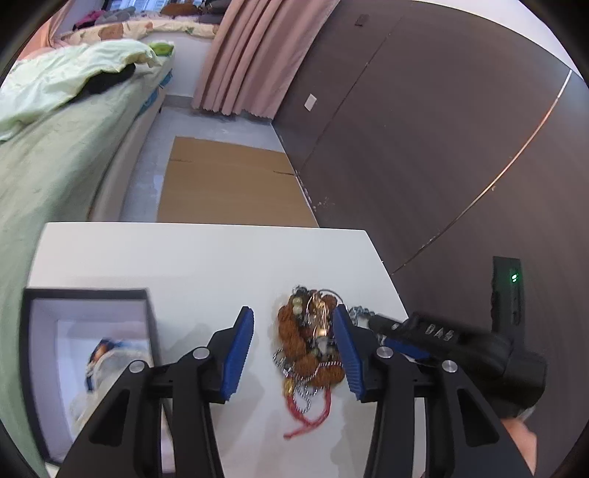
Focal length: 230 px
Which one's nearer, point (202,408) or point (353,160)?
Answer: point (202,408)
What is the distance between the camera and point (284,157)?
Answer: roughly 51.3 inches
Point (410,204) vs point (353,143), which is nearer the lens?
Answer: point (410,204)
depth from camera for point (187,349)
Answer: roughly 6.1 inches
